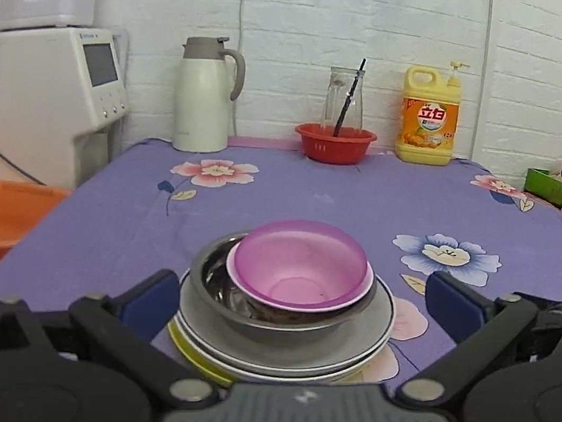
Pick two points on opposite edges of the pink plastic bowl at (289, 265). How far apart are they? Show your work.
Real size ≈ 10.9 cm
Opposite edges: (226, 265), (368, 265)
Apparent size = 368 - 226 = 142 px
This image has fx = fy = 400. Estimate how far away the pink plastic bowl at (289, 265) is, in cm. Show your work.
Depth = focal length · real size / apparent size = 400 · 10.9 / 142 = 30.7 cm
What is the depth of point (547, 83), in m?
1.037
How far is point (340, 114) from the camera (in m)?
0.869
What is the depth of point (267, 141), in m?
0.976
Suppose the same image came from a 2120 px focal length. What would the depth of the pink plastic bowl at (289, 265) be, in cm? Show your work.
Depth = focal length · real size / apparent size = 2120 · 10.9 / 142 = 162.7 cm
